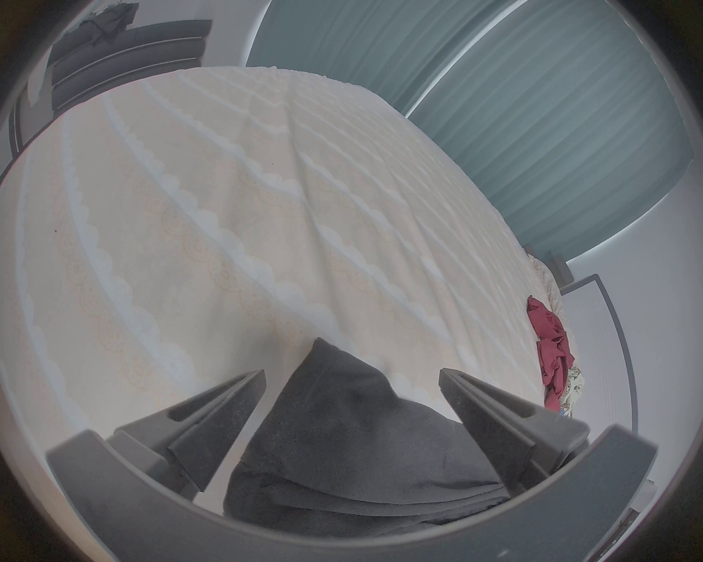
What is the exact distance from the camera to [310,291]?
0.448 feet

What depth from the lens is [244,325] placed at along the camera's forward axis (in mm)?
106

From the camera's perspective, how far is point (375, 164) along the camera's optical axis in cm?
29.3

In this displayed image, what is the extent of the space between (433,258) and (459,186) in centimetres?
54.7

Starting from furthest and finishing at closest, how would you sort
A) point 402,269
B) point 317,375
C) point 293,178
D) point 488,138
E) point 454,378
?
point 488,138 → point 402,269 → point 293,178 → point 317,375 → point 454,378

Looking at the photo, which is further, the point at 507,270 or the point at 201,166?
the point at 507,270

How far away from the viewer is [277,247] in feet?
0.453

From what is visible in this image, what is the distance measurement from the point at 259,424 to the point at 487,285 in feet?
1.352

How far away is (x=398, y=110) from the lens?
3.341ft

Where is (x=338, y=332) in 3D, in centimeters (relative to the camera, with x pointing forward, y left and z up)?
(13.4, 0.9, -3.7)

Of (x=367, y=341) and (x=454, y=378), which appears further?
(x=367, y=341)

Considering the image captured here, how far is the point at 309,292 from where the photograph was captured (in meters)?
0.136

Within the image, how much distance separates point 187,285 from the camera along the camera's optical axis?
0.095 meters

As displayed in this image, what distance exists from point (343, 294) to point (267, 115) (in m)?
0.285

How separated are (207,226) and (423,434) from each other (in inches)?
9.15

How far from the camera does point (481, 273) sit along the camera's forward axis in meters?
0.335

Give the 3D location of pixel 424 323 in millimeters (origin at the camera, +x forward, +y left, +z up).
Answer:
(187, -76, -44)

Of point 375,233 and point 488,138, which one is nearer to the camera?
point 375,233

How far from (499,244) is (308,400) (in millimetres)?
736

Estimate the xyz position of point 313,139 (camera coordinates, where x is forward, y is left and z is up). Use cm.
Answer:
(23.7, 5.4, 20.8)

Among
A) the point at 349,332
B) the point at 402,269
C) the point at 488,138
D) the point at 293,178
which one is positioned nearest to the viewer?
the point at 349,332

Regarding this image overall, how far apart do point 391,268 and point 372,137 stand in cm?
34.7

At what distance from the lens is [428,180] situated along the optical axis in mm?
404
